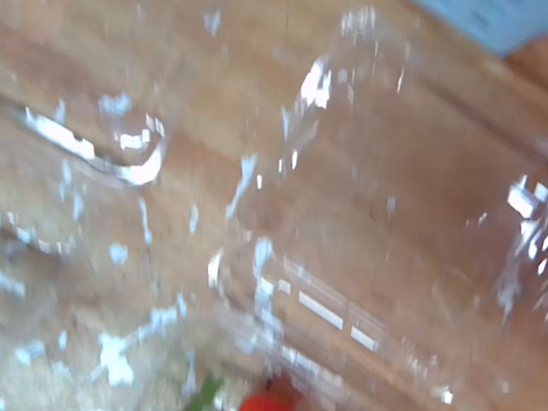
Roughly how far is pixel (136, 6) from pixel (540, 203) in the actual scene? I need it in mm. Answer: 160 mm
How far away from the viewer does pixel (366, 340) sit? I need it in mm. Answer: 189 mm
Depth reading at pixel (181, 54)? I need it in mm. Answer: 193 mm
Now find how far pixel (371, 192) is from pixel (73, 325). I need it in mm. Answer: 113 mm
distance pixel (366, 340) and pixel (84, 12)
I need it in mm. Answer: 149 mm
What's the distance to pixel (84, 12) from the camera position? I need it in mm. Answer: 196 mm
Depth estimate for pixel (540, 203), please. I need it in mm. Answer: 180 mm
